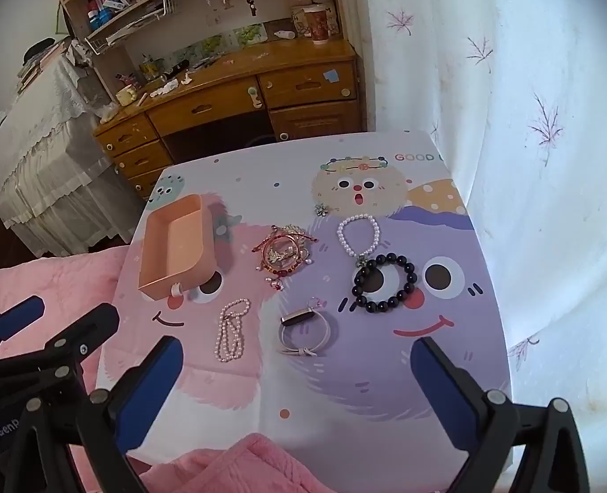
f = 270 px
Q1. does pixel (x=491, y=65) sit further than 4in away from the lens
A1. yep

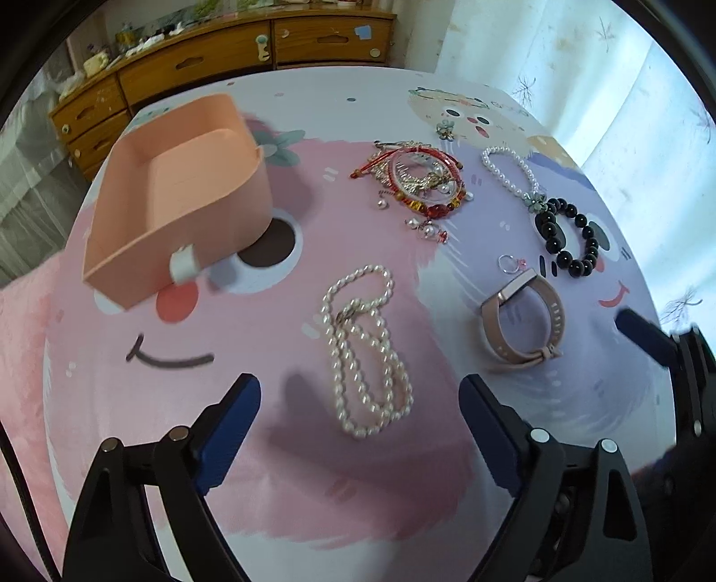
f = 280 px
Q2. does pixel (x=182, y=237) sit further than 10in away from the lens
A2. nope

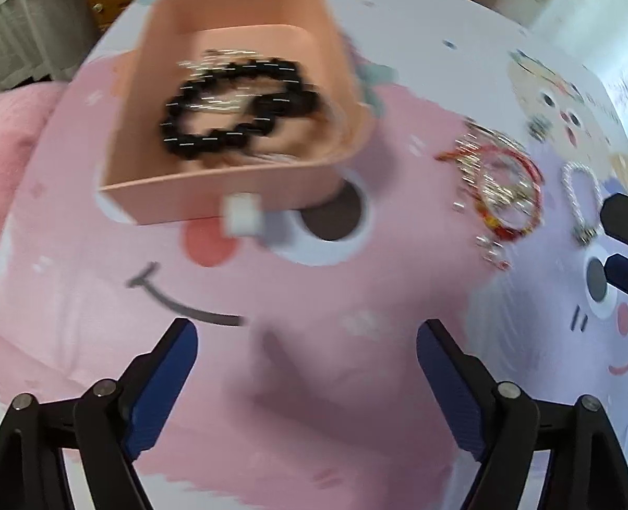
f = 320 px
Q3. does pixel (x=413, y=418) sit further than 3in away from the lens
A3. yep

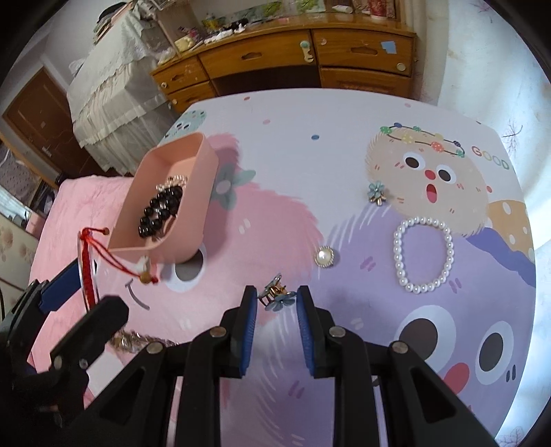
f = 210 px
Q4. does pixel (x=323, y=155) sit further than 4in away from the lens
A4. yep

